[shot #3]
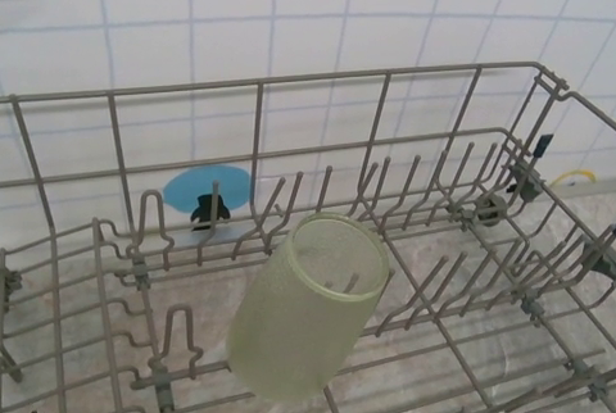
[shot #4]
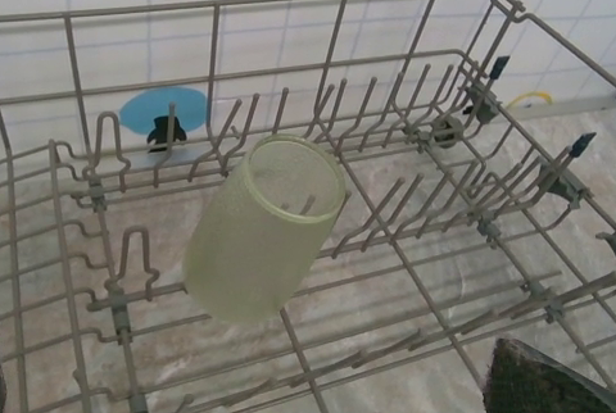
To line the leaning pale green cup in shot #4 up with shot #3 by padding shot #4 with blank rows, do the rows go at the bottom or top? Top.
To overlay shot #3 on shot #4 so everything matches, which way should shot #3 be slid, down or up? Up.
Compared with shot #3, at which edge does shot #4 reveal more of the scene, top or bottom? Bottom.
